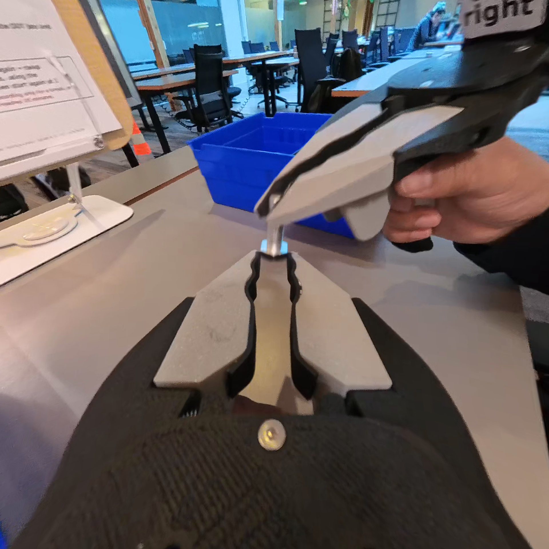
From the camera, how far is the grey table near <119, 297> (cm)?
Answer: Approx. 26.9 cm.
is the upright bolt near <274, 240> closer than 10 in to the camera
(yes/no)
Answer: Yes.
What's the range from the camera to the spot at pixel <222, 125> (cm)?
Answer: Approx. 338.2 cm.
